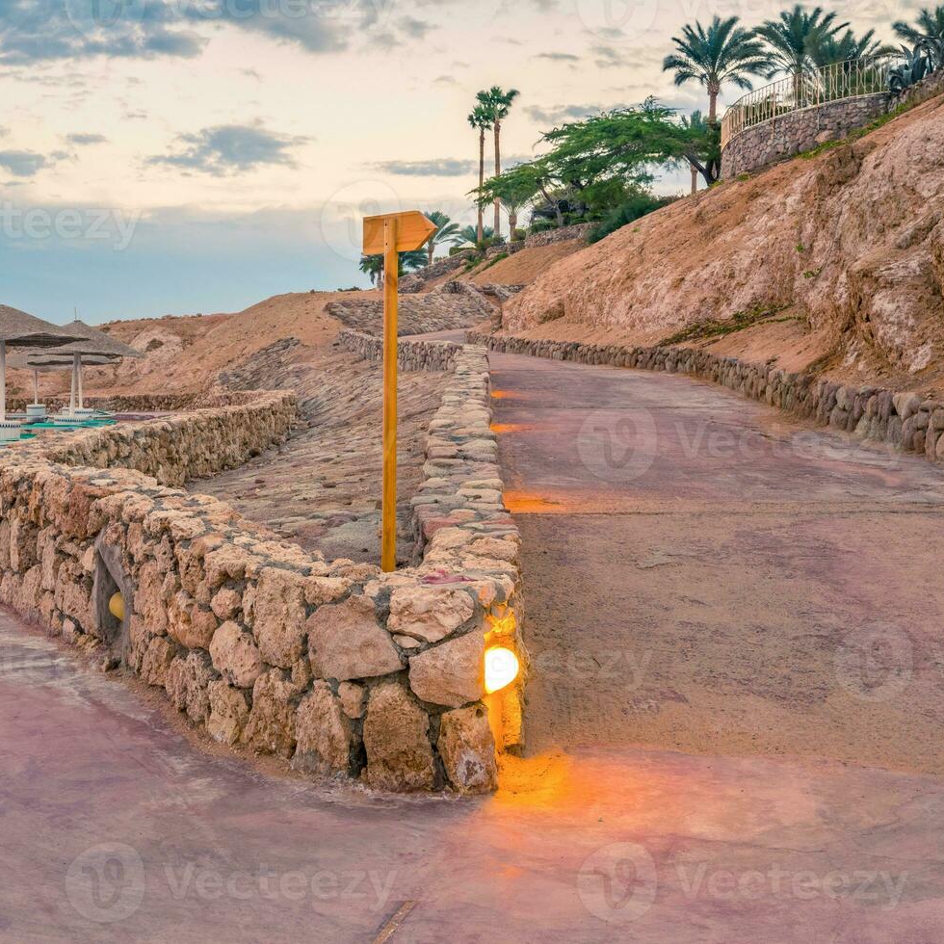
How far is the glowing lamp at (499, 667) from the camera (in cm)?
407.8
